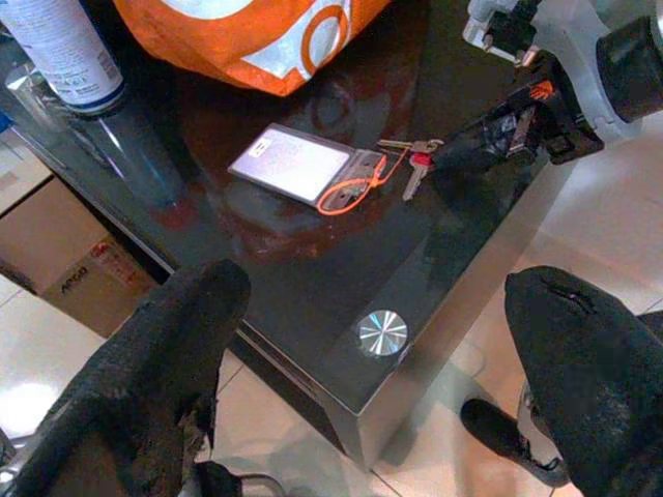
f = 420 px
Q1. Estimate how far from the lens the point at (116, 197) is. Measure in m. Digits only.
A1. 0.36

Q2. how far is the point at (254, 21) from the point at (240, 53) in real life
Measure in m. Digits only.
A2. 0.03

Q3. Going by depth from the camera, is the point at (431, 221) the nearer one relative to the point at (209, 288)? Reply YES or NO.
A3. NO

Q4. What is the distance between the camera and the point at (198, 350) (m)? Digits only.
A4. 0.08

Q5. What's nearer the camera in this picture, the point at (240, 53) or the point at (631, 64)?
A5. point at (631, 64)

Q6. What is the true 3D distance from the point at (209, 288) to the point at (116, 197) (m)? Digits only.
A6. 0.33

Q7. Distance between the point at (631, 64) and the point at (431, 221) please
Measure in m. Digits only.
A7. 0.14

